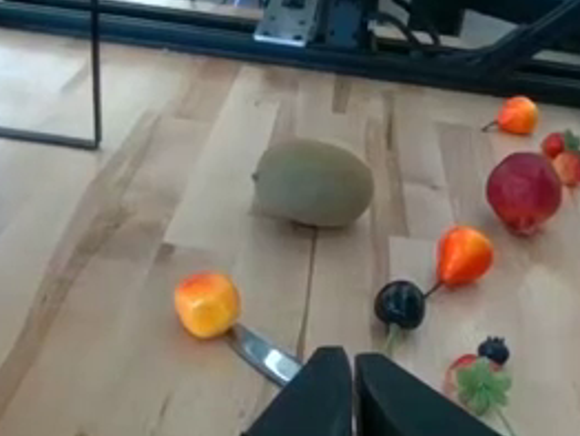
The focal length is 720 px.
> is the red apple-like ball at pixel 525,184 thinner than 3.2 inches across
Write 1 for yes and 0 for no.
1
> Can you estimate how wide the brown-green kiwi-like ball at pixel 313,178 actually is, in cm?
4.9 centimetres
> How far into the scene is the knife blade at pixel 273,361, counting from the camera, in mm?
332 millimetres
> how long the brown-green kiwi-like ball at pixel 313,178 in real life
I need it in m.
0.071 metres
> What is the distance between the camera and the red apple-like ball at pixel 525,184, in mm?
448 millimetres
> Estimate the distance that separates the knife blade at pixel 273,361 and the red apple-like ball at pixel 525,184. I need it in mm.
216 millimetres
